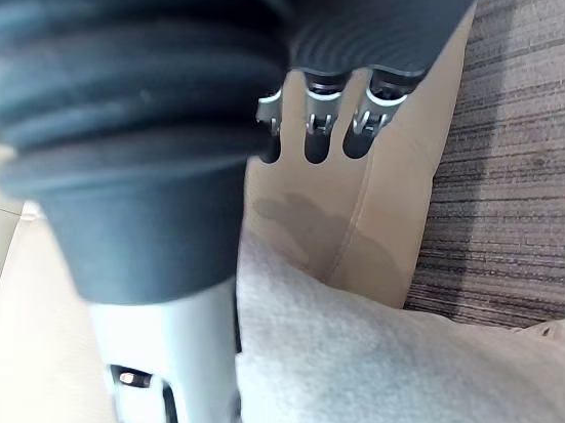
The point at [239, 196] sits 0.07 m from the camera.
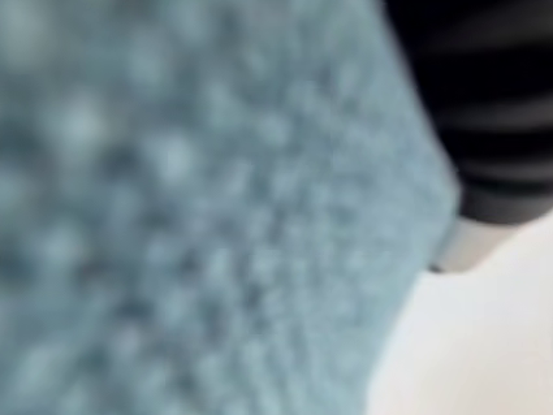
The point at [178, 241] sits 0.07 m from the camera.
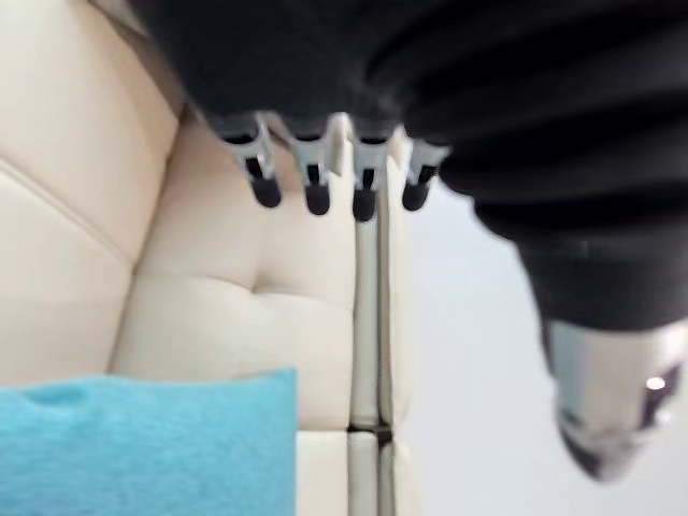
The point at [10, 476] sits 0.16 m from the camera.
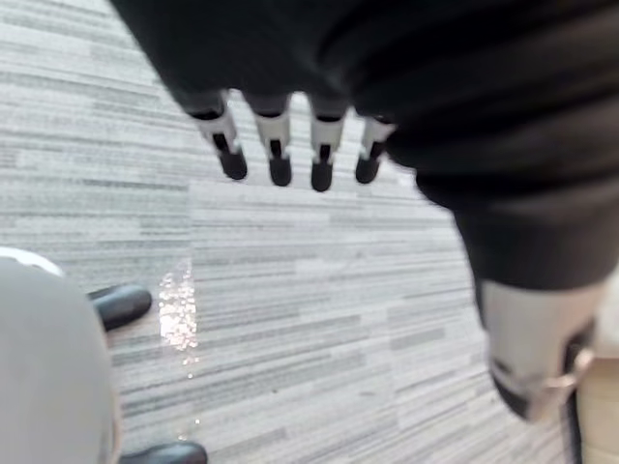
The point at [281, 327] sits 0.63 m from the camera.
